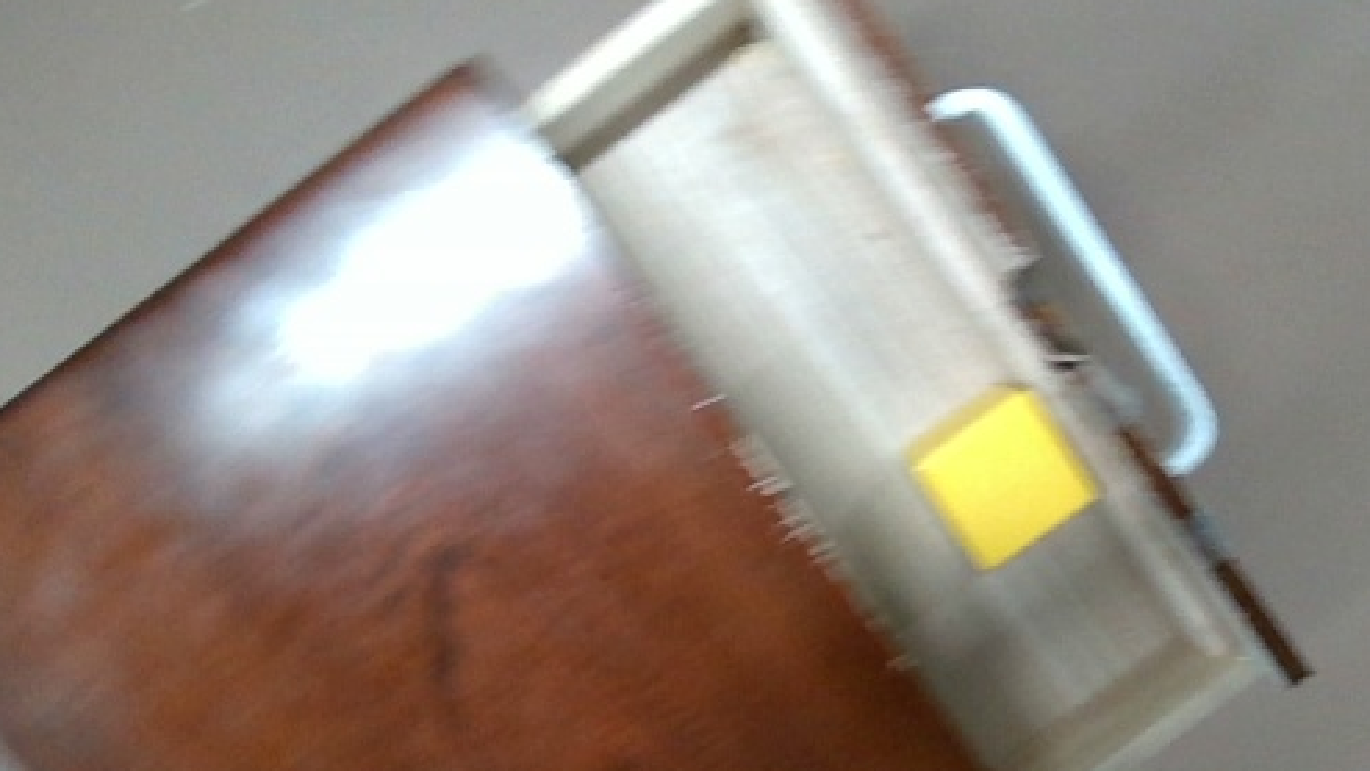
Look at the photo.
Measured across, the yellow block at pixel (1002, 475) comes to 5cm.
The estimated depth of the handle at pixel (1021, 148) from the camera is 43cm.
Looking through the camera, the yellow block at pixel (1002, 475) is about 39cm away.
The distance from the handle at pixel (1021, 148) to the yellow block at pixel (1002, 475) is 14cm.
